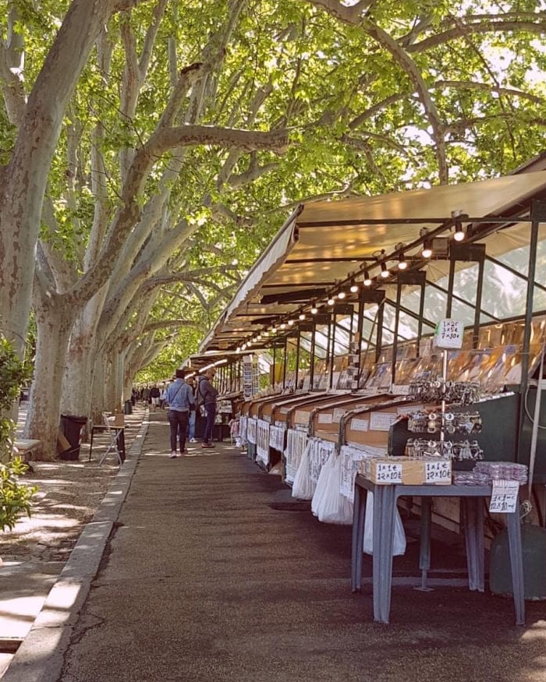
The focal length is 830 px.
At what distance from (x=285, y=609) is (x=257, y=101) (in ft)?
47.5

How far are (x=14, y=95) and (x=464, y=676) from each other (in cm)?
1097

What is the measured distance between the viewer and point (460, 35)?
1269cm

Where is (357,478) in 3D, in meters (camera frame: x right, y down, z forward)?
(0.60, 0.97, 5.86)

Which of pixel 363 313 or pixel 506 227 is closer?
pixel 506 227

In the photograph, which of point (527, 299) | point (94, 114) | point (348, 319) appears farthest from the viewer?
point (94, 114)

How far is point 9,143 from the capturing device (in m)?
12.7

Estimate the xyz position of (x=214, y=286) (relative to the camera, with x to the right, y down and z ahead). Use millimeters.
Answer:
(-1938, -1821, 27640)

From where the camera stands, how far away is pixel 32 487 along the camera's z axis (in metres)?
5.74

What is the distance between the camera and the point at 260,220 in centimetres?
2146

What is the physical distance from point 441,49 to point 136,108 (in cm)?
637

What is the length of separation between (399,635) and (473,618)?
653 mm

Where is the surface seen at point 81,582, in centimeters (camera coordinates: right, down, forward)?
(-146, 184, 630)

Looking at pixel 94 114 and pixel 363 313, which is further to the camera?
pixel 94 114

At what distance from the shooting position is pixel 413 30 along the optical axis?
13155mm

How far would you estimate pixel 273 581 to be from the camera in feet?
21.1

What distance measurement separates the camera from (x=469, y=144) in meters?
15.5

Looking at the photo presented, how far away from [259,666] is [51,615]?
5.55ft

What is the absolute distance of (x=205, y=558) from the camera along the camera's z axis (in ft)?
23.9

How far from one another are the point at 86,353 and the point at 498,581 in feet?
50.4

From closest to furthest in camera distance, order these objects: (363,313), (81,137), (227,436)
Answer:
(363,313) < (81,137) < (227,436)

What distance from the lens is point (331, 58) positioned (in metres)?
16.1

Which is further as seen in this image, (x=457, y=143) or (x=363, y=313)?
(x=457, y=143)
